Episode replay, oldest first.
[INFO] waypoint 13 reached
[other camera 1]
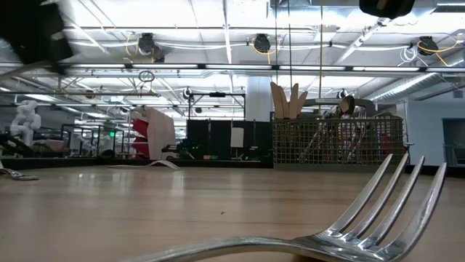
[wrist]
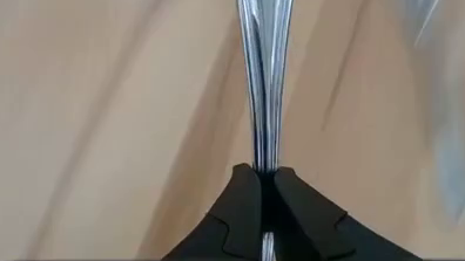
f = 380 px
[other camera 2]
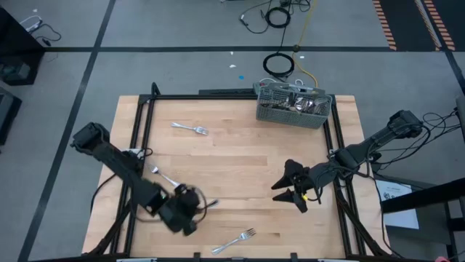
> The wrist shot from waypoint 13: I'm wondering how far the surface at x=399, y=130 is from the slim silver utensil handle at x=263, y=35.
16.4 centimetres.
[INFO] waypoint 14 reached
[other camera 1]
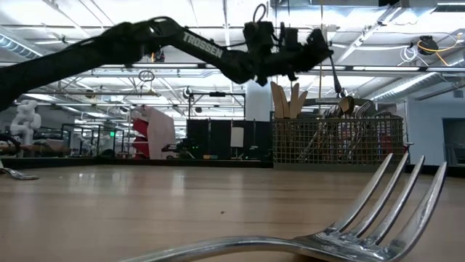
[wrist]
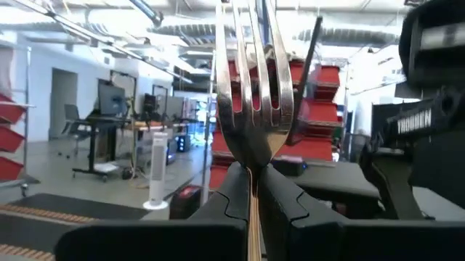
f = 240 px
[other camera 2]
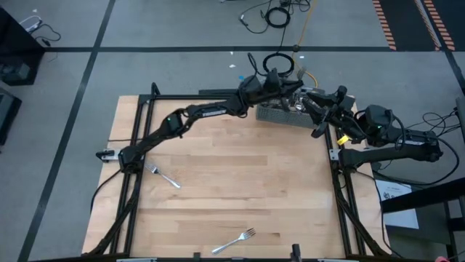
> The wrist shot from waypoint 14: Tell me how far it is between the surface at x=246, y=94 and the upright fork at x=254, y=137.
1.6 centimetres.
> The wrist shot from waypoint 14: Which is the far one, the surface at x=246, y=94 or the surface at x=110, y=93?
The surface at x=110, y=93.
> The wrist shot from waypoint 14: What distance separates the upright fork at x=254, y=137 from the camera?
8.7 centimetres.
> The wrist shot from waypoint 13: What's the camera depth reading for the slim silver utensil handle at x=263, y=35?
9.4 centimetres.
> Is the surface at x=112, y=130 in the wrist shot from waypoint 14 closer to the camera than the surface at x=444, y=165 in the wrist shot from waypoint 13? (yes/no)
No.
